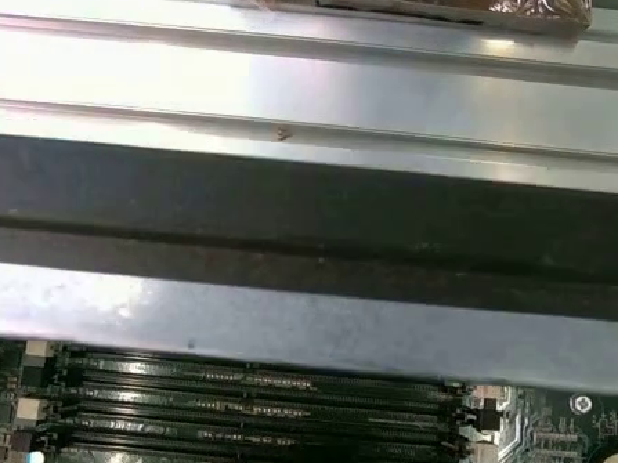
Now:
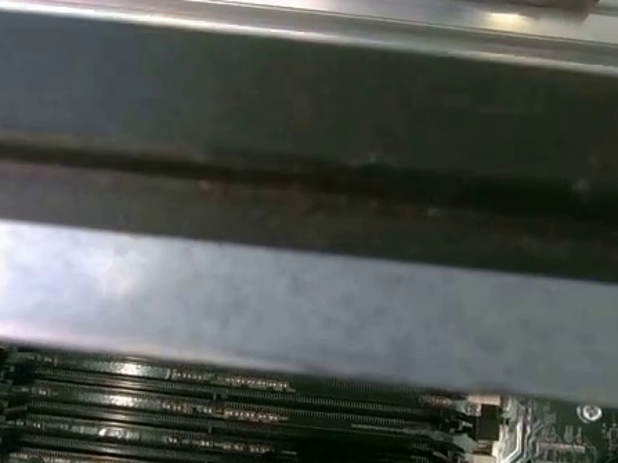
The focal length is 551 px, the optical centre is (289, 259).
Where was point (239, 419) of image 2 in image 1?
[267, 415]
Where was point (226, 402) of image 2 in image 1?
[255, 400]
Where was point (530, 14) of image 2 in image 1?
[524, 41]
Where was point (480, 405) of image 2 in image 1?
[483, 399]
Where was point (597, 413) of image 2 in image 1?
[588, 406]
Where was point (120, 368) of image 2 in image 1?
[160, 370]
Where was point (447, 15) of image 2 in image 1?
[448, 43]
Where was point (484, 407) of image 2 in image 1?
[486, 400]
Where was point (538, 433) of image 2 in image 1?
[535, 424]
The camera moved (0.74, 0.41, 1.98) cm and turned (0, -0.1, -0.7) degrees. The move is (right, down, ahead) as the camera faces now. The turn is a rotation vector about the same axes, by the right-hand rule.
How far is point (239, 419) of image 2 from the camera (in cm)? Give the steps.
Match in image 1: (267, 415)
Lens distortion: small
Without the rotation = (267, 415) rotated by (0, 0.1, 0.7) degrees = (266, 415)
Parallax in x = 266 - 239 = 27 px
Pixels from centre = 266 - 289 = -23 px
Depth = (focal length × move right - pixels from centre × move ahead) / parallax = (551 × 0.74 - (-23) × 1.98) / 27 = (407.74 - (-45.54)) / 27 = 453.28 / 27 = 16.8 cm
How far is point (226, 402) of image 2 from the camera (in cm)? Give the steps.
Match in image 1: (255, 400)
Lens distortion: small
Without the rotation = (255, 400) rotated by (0, 0.1, 0.7) degrees = (254, 400)
Parallax in x = 254 - 226 = 28 px
Pixels from centre = 254 - 289 = -35 px
Depth = (focal length × move right - pixels from centre × move ahead) / parallax = (551 × 0.74 - (-35) × 1.98) / 28 = (407.74 - (-69.3)) / 28 = 477.04 / 28 = 17.0 cm
